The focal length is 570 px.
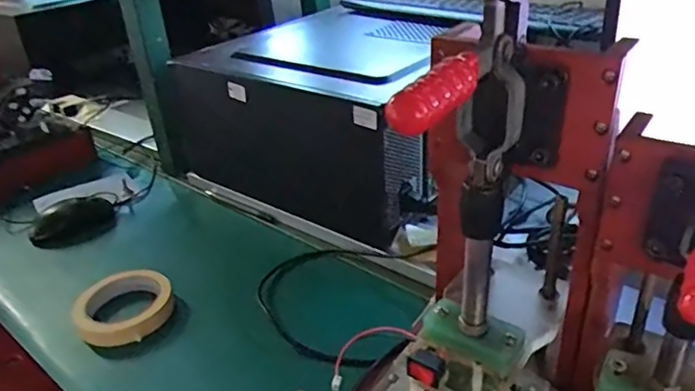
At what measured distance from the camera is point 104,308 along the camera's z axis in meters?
0.592

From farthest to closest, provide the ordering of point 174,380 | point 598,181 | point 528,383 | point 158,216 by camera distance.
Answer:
point 158,216 > point 174,380 > point 528,383 > point 598,181

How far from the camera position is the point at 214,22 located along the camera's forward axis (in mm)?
1463

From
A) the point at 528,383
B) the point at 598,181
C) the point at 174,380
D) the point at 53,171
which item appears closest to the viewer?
the point at 598,181

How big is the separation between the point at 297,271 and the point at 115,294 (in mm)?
196

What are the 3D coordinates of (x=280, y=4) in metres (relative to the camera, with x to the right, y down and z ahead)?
(-0.122, -0.348, 1.030)

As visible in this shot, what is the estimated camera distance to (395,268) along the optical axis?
2.219 ft

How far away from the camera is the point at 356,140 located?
84.0cm

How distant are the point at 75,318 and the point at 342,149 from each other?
42.3cm

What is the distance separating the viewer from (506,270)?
43.1 cm

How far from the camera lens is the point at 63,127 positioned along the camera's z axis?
978 mm

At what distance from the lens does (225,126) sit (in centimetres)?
76.6

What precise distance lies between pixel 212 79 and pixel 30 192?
0.379 m

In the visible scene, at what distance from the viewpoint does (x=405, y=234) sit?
0.661 meters

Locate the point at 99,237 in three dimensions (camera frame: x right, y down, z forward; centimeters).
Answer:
(-32.9, 5.6, 75.3)

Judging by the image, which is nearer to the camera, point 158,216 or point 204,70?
point 204,70

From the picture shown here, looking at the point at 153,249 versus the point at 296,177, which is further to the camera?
the point at 296,177

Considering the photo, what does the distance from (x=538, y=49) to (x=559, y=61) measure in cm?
1.2

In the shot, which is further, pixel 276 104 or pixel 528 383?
pixel 276 104

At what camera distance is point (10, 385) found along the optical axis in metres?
0.933

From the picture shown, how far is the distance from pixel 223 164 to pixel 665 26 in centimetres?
56.2

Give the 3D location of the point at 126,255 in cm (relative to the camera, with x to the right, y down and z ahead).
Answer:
(-29.0, 7.9, 74.5)

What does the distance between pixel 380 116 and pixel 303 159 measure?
0.279 meters
